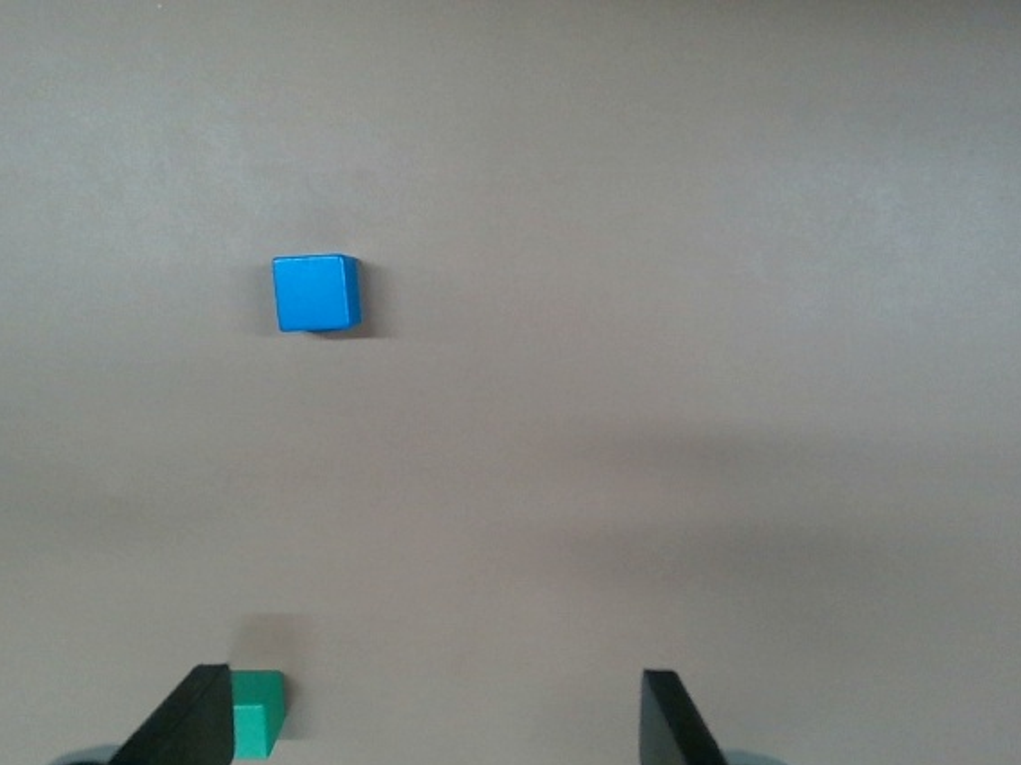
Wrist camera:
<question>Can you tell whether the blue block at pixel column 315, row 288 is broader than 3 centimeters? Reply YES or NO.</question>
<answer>YES.</answer>
